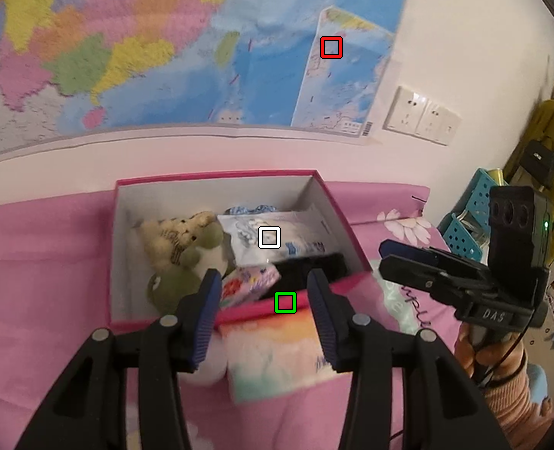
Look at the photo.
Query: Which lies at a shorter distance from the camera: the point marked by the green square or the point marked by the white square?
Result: the point marked by the green square
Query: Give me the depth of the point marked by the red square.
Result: 9.3 inches
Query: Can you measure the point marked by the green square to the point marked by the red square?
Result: 12.2 inches
